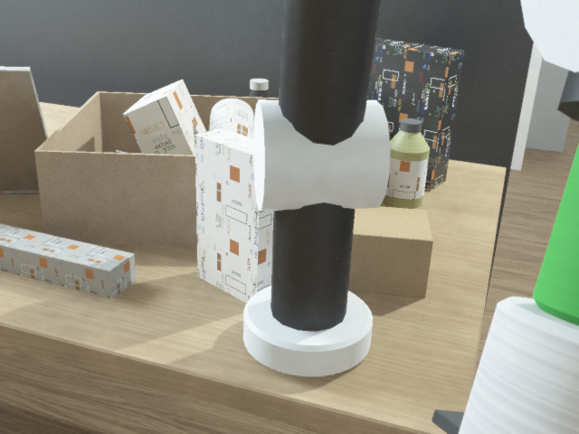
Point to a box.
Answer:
(231, 216)

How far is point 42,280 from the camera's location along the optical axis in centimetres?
75.4

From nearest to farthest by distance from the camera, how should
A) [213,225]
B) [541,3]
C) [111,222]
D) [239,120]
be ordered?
1. [541,3]
2. [213,225]
3. [111,222]
4. [239,120]

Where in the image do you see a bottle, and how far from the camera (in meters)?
(407,166), 0.961 meters

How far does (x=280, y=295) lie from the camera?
62.1cm

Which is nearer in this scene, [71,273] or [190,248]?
[71,273]

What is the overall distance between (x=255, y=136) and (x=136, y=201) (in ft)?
0.896

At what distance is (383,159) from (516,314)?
0.333m

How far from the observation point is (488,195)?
1.049 m

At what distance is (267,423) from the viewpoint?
1.615 metres

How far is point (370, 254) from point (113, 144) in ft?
1.795

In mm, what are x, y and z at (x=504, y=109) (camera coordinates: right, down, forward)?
(422, -211, 1320)

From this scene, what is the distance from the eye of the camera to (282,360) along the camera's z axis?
609 millimetres

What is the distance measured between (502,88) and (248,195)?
0.810 metres

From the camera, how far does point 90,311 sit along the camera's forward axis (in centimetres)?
70.2

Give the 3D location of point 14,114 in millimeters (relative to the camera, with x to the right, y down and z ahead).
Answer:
(-356, -133, 866)

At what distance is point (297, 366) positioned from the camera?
0.607 metres

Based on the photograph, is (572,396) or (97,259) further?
(97,259)

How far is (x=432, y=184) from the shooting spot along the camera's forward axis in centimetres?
105.8
